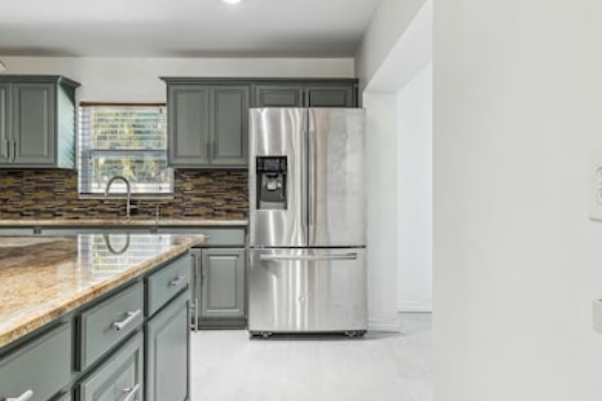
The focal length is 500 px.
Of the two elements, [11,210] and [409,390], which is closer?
[409,390]

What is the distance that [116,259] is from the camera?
1758 millimetres

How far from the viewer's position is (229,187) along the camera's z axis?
4.96m

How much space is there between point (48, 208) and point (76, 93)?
3.85 feet

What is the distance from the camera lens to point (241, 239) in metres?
4.35

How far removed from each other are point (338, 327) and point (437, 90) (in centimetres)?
250

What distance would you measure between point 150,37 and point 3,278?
342 centimetres

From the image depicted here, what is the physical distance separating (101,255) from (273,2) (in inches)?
92.2

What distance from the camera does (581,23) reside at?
1011mm

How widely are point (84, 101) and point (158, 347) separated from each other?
3.76m

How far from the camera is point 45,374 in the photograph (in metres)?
1.11

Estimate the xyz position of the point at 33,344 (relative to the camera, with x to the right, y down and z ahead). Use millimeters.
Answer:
(-563, 302, 1065)

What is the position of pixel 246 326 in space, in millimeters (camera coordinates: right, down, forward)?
(-473, 1075, 4363)

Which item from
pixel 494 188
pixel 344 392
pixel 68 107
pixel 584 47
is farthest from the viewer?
pixel 68 107

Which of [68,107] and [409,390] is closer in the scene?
[409,390]

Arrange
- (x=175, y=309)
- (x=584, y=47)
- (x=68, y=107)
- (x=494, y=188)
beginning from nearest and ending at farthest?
1. (x=584, y=47)
2. (x=494, y=188)
3. (x=175, y=309)
4. (x=68, y=107)

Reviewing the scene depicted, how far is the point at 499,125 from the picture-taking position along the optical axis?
4.68 ft

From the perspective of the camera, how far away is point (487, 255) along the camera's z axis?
5.04 ft

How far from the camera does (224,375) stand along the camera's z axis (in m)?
3.23

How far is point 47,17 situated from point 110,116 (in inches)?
51.2

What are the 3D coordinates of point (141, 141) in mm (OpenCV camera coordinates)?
(-1591, -593, 4977)

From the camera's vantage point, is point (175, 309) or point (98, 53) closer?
point (175, 309)

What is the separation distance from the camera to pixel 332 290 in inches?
159
